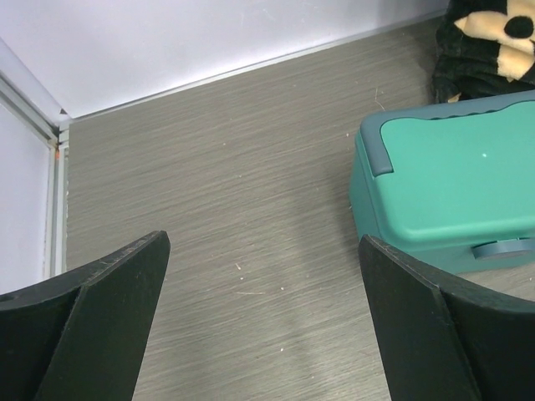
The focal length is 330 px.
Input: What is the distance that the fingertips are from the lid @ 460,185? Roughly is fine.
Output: 9 inches
